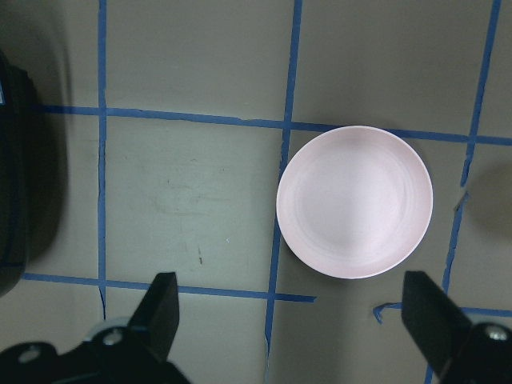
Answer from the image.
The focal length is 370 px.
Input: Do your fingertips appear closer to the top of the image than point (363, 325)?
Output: Yes.
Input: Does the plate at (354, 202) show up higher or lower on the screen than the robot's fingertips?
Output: The plate at (354, 202) is higher in the picture.
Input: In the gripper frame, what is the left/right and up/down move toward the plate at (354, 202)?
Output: It's 10.3 cm right and 4.5 cm down.
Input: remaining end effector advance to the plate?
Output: 33.5 cm or so.
